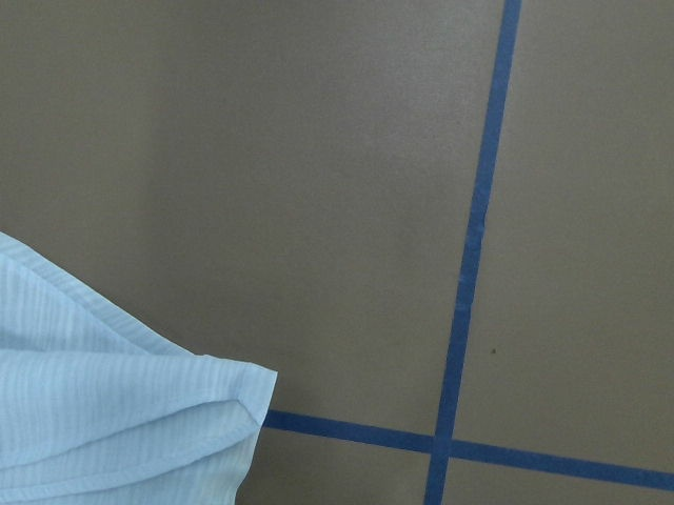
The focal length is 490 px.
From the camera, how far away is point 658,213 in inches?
11.19

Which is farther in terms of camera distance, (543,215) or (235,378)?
(543,215)

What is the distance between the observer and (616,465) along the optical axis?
0.274m

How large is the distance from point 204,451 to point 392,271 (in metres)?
0.138

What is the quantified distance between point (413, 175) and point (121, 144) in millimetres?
168

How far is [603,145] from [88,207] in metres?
0.300

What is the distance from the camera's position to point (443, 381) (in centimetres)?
27.4

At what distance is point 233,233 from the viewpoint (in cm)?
27.6

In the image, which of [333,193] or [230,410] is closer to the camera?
[230,410]

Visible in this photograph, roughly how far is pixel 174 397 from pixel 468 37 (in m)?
0.262

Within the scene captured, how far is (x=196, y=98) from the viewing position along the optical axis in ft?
0.922

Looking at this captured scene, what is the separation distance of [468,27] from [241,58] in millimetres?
135

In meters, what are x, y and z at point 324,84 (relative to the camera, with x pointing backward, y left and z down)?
(-0.283, 0.008, -0.097)

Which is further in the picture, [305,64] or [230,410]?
[305,64]

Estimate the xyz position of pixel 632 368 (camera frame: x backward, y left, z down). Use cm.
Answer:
(-27.8, -16.8, 6.8)

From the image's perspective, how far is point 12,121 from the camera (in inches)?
10.92

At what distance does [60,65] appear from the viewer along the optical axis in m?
0.280

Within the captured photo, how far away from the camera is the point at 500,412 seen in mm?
274

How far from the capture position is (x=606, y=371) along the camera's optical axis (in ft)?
0.910

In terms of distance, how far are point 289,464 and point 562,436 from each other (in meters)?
0.154

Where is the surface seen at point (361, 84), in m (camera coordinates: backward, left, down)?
(-0.284, -0.014, -0.097)
